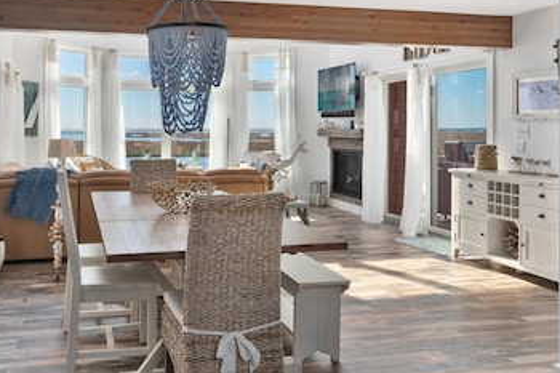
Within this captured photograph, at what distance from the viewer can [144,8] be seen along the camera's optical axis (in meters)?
4.89

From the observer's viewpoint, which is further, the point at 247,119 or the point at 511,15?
the point at 247,119

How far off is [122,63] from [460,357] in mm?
7342

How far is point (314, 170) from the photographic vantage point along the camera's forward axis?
995 centimetres

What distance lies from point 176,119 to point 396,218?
16.0 feet

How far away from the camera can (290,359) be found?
10.5 feet

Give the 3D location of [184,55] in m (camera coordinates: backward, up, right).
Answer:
(-3.56, 0.80, -0.58)

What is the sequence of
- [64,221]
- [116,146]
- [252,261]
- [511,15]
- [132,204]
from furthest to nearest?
[116,146] > [511,15] > [132,204] > [64,221] > [252,261]

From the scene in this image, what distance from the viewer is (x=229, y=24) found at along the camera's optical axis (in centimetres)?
517

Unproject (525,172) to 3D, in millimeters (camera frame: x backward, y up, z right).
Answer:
(-5761, 148, 2228)

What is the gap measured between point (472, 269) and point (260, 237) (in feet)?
12.5

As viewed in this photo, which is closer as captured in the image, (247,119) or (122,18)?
(122,18)

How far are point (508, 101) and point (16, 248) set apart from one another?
5014mm

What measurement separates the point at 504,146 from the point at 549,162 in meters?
0.68

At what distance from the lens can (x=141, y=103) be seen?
9450mm

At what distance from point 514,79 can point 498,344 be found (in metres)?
3.30

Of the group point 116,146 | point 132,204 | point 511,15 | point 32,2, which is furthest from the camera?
point 116,146

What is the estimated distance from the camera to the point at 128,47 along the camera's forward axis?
29.5ft

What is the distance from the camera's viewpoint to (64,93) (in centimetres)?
867

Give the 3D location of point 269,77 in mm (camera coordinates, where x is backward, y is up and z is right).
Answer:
(-10012, 1844, -186)

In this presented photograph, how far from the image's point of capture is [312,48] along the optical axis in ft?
32.5

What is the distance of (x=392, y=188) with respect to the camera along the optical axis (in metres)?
8.31

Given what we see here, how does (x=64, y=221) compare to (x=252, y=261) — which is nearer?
(x=252, y=261)
